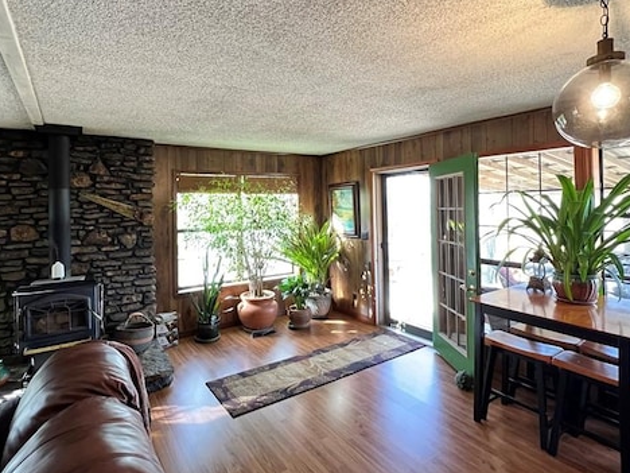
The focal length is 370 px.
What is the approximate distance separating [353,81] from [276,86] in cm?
48

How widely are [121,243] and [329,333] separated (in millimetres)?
2590

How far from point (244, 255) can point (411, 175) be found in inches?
89.9

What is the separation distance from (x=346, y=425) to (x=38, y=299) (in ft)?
8.76

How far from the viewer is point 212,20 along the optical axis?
137 centimetres

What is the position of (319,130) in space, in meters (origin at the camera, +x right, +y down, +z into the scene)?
(0.03, -1.08, 3.59)

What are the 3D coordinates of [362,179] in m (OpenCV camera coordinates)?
(0.61, -0.76, 4.84)

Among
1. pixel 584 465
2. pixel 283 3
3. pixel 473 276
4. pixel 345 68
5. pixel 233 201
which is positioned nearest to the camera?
pixel 283 3

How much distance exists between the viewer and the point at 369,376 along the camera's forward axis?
3.44 metres

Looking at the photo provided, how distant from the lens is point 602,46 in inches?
52.8

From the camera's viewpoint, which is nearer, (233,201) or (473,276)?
(473,276)

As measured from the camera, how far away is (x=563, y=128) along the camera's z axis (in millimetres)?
1506

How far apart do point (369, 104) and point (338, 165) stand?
246 centimetres

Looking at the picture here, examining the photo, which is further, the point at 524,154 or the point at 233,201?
the point at 233,201

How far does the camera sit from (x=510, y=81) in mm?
2324

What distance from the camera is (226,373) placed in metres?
3.44

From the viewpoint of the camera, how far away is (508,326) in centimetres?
336

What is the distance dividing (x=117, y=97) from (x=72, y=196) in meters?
1.69

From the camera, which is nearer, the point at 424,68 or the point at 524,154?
the point at 424,68

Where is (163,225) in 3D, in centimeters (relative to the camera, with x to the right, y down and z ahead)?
(-183, -14, 424)

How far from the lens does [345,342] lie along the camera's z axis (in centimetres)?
422

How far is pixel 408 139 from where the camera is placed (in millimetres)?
4165

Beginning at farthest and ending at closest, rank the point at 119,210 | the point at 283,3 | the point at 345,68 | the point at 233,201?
the point at 233,201 → the point at 119,210 → the point at 345,68 → the point at 283,3
